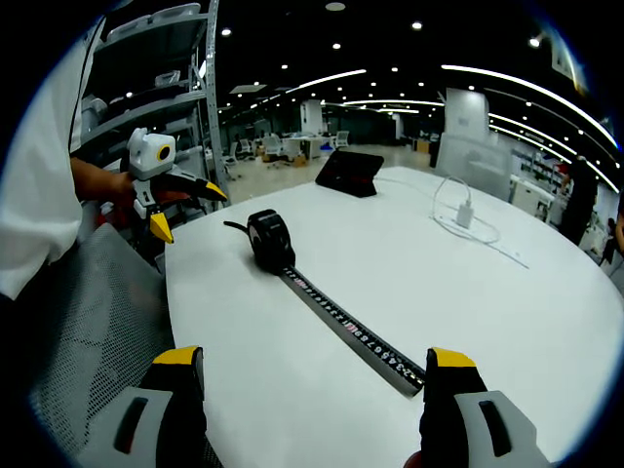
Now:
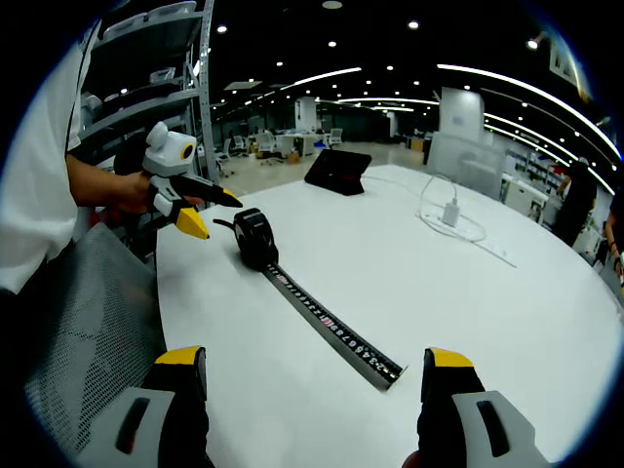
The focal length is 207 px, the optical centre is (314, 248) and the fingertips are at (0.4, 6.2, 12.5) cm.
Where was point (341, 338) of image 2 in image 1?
[366, 344]
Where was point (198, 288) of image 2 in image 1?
[209, 290]
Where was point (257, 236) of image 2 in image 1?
[274, 238]
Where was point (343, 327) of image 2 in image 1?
[368, 332]
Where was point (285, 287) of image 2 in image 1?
[303, 291]
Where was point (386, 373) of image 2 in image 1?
[414, 379]
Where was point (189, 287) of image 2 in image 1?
[199, 289]
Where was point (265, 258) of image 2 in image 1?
[281, 262]
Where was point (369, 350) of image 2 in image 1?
[395, 356]
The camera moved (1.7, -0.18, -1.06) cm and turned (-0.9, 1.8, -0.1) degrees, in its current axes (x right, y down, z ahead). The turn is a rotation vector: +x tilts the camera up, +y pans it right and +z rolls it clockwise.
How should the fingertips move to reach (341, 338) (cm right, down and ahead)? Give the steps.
Match in image 1: (366, 344)
Lens distortion: too large to triangulate
Depth ≈ 20.3 cm
Right of the camera ≈ 2.9 cm
Down from the camera ≈ 9.6 cm
From the fingertips = (right, down, depth) − fingertips = (2.9, 9.6, 20.3) − (0.4, 6.2, 12.5) = (2.5, 3.4, 7.8) cm
Between the fingers? no
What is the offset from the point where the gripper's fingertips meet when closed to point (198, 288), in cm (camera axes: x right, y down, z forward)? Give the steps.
Match in image 1: (209, 290)
Lens distortion: too large to triangulate
Depth ≈ 28.3 cm
Right of the camera ≈ -18.1 cm
Down from the camera ≈ 6.2 cm
From the fingertips = (right, down, depth) − fingertips = (-18.1, 6.2, 28.3) − (0.4, 6.2, 12.5) = (-18.5, 0.0, 15.8) cm
Between the fingers? no
